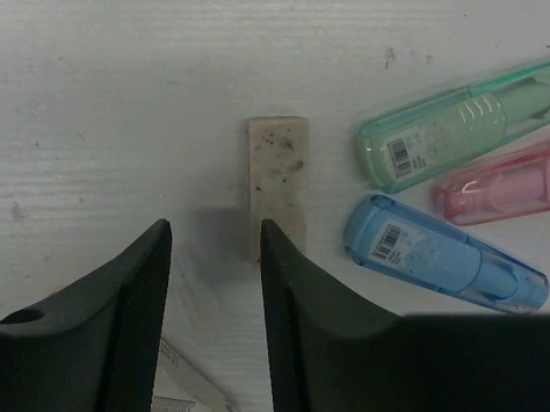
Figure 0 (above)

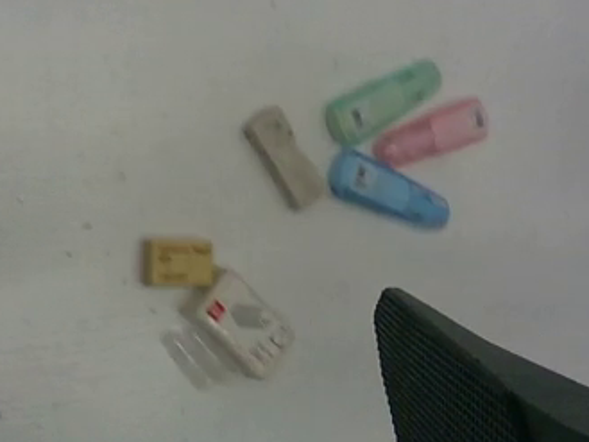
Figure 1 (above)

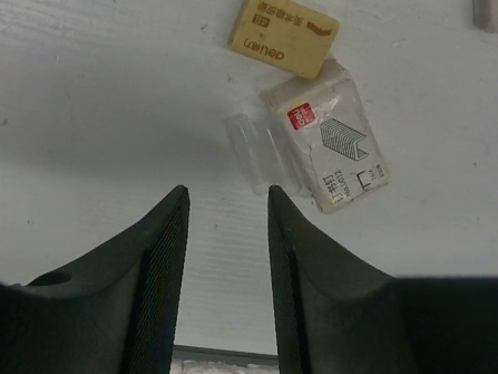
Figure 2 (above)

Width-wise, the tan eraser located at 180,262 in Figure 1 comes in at 2.3 cm.
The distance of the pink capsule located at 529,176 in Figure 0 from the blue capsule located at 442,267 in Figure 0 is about 4.5 cm.
